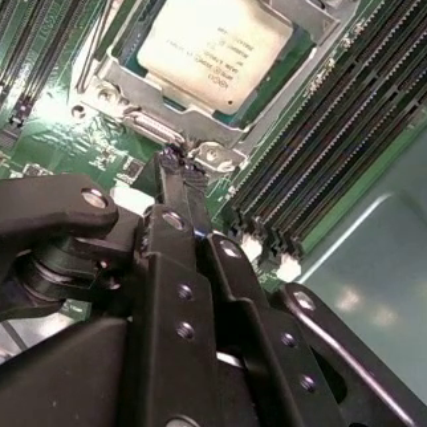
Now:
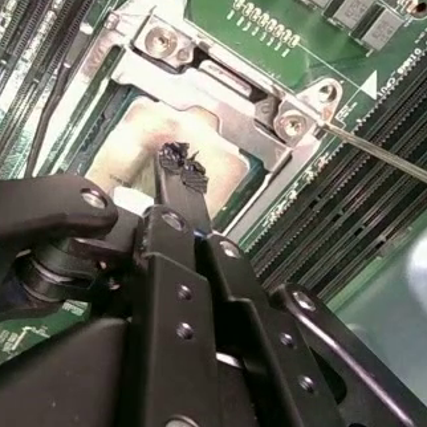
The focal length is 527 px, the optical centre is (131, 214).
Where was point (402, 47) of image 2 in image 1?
out of view
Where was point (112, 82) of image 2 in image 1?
out of view
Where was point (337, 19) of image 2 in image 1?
out of view
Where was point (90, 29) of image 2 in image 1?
out of view
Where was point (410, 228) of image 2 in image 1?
out of view
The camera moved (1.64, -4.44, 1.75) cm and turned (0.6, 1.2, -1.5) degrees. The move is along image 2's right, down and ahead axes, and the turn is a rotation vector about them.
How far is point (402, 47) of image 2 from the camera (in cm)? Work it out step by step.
Same point in image 1: out of view, so can't triangulate
Depth by eye ≈ 14.8 cm
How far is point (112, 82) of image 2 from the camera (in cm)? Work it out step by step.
Same point in image 1: out of view, so can't triangulate
Depth by eye ≈ 15.2 cm
